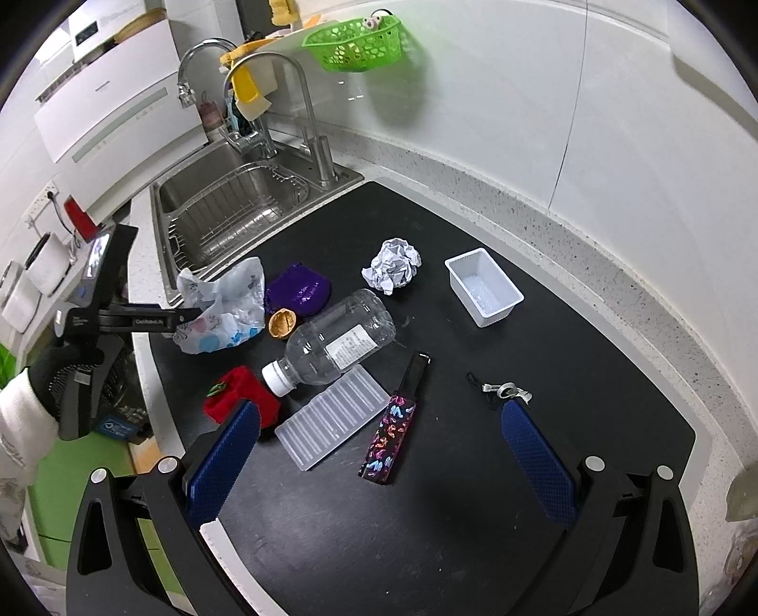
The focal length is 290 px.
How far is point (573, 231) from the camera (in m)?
0.284
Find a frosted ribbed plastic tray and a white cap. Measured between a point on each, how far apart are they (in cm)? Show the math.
Frosted ribbed plastic tray: pixel (338, 411), depth ≈ 25.5 cm
White cap: pixel (275, 377), depth ≈ 24.3 cm
Offset in the image plane ≈ 6.4 cm
Depth offset = 25.5 − 24.3 = 1.2 cm
Distance = √(offset in the image plane² + depth offset²) = √(6.4² + 1.2²) = 6.5 cm
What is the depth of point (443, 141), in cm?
36.3
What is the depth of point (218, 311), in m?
0.287
